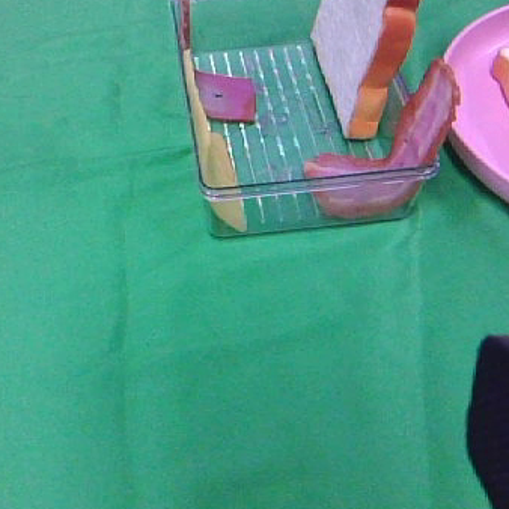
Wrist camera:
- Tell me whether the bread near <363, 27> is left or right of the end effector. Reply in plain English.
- To center on the bread near <363, 27>, the arm must translate right.
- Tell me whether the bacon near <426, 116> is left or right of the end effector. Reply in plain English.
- To center on the bacon near <426, 116>, the arm must translate right.
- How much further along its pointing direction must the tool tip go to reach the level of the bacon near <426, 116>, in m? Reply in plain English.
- The fingertips would draw even with the bacon near <426, 116> after a forward move of 0.299m.
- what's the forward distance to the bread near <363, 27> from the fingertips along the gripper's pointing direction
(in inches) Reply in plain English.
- Along where the gripper points, the separation between its tips and the bread near <363, 27> is 13.8in.
